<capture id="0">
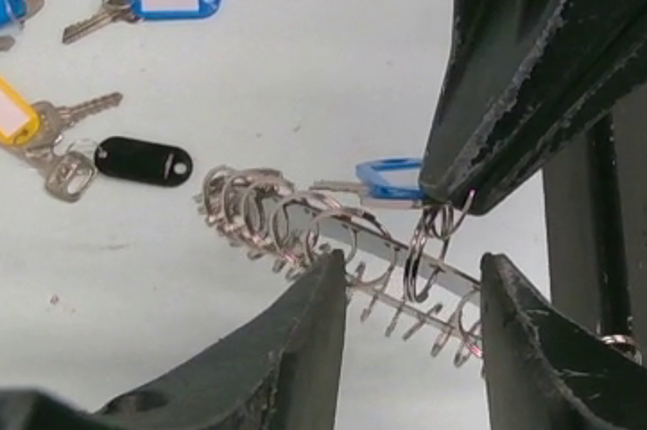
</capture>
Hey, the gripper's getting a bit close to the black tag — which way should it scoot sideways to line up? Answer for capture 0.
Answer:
left
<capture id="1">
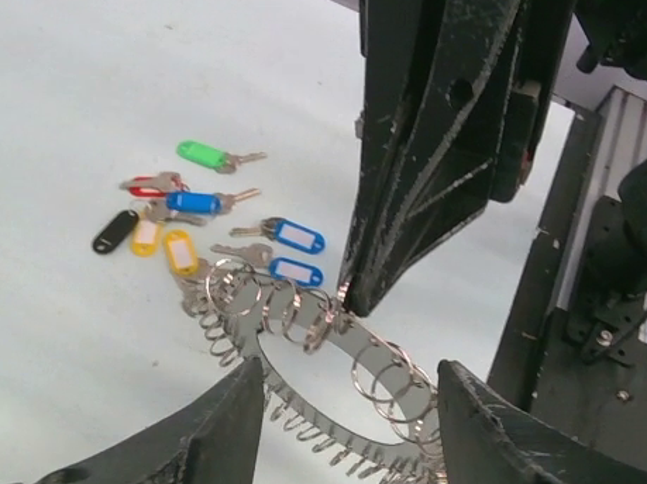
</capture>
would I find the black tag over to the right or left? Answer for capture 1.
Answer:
left
